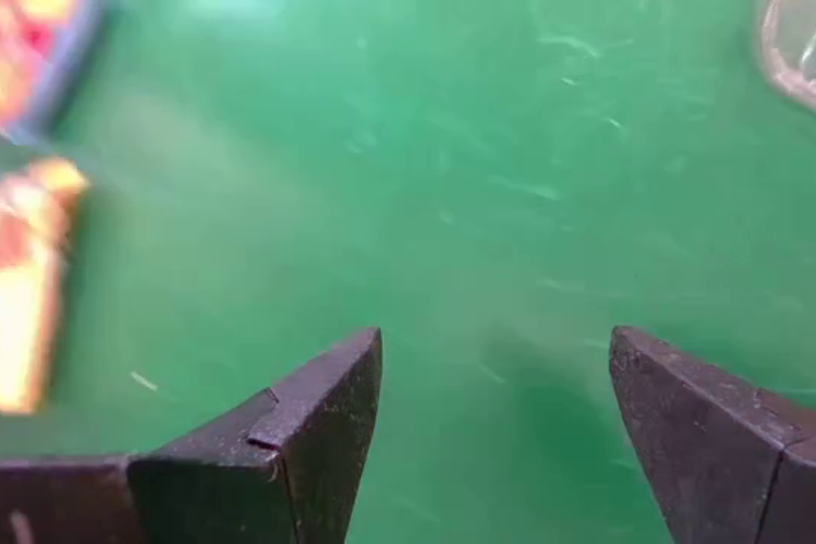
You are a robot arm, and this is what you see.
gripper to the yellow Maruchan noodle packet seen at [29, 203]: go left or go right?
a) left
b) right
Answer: a)
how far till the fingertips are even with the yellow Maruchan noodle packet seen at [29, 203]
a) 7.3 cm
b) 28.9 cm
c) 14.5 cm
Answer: c)
